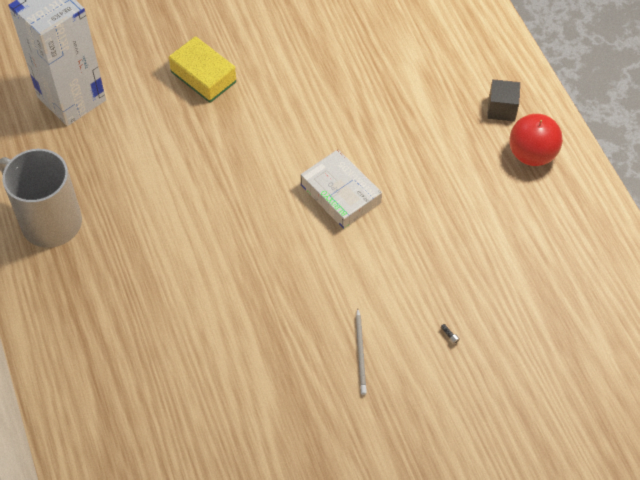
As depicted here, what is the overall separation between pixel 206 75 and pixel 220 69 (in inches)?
0.90

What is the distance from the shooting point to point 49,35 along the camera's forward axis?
1559mm

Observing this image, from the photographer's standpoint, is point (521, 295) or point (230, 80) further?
point (230, 80)

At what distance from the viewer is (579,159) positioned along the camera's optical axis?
1.691 m

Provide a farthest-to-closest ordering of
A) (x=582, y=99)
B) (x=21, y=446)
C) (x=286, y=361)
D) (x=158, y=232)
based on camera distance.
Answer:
1. (x=582, y=99)
2. (x=158, y=232)
3. (x=286, y=361)
4. (x=21, y=446)

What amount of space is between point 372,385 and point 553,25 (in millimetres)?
1473

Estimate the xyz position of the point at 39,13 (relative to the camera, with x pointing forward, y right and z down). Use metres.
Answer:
(1.566, -0.371, -0.299)

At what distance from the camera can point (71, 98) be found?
1.679 m

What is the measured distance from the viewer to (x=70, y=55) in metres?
1.616

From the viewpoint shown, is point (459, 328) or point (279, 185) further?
point (279, 185)

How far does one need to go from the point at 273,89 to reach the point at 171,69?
0.155 m

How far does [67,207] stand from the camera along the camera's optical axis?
1.562m

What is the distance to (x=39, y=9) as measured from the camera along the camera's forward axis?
5.151 ft

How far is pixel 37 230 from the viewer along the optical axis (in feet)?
5.157

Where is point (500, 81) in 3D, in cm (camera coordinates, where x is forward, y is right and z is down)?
(171.2, 26.1, -22.9)

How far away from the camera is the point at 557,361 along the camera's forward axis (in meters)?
1.525

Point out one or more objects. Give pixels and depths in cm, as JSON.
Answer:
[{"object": "mug", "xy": [39, 182], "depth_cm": 161.4}, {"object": "sponge", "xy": [202, 69], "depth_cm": 172.5}]

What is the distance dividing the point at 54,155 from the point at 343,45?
0.491 meters
